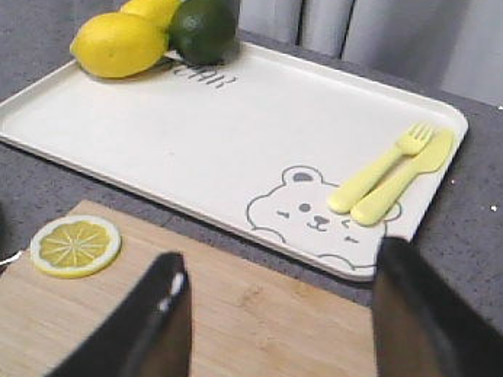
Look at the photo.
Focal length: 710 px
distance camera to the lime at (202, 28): 71 cm
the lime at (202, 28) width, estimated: 7 cm
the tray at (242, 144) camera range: 63 cm
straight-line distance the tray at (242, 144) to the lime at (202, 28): 14 cm
